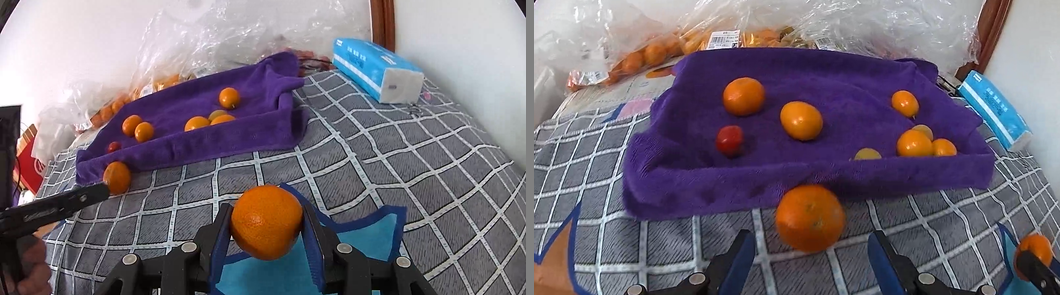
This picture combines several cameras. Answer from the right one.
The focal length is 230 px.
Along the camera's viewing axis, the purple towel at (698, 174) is 116 mm out.
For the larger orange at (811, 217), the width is 40 mm.
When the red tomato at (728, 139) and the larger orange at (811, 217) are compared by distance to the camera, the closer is the larger orange.
